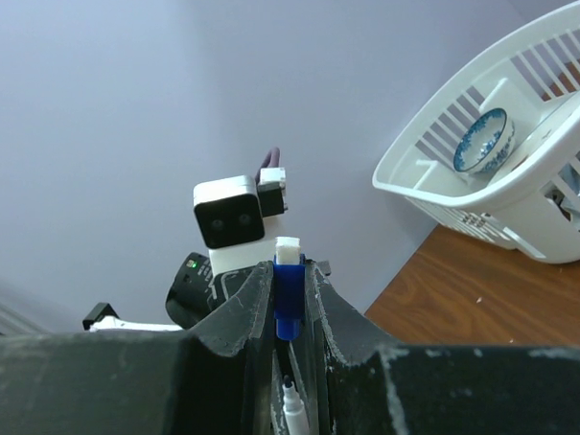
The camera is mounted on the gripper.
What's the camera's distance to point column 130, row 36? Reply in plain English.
Point column 130, row 36 is at a depth of 0.636m.
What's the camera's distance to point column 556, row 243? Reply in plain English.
Point column 556, row 243 is at a depth of 0.406m.
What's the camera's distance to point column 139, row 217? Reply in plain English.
Point column 139, row 217 is at a depth of 0.681m.
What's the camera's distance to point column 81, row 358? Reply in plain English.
Point column 81, row 358 is at a depth of 0.033m.
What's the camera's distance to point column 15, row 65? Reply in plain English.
Point column 15, row 65 is at a depth of 0.615m.
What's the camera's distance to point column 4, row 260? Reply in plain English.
Point column 4, row 260 is at a depth of 0.658m.
